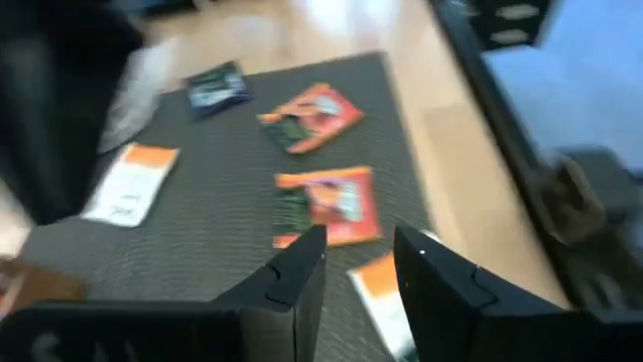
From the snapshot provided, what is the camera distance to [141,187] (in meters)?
0.309

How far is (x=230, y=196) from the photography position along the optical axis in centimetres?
29.4

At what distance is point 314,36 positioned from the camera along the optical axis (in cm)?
41.4

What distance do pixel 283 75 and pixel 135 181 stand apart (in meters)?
0.193

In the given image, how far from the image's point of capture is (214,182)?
1.002 ft

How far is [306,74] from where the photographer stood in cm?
37.2

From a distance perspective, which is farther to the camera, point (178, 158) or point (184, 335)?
point (178, 158)

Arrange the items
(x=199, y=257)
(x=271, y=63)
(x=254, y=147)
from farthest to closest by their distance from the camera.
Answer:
(x=271, y=63)
(x=254, y=147)
(x=199, y=257)

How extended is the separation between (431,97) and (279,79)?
16.9 centimetres

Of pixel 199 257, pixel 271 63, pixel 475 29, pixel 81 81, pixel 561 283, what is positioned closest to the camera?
pixel 81 81

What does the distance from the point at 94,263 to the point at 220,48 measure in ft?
0.977

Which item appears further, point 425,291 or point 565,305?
point 565,305

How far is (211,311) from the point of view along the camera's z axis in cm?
3.5

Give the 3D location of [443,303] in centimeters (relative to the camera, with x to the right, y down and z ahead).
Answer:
(2.7, 2.7, 7.0)

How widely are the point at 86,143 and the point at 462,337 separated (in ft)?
0.471

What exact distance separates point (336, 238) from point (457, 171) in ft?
0.383

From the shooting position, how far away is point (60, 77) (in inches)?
4.88

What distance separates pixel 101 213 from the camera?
30.4cm

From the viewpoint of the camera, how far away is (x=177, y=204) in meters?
0.298

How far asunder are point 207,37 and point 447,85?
13.02 inches

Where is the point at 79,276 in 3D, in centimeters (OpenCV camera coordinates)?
(-20.4, 8.1, 27.3)

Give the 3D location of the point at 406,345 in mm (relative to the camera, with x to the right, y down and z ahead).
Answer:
(54, 105, 205)

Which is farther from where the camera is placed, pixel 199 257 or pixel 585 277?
pixel 199 257
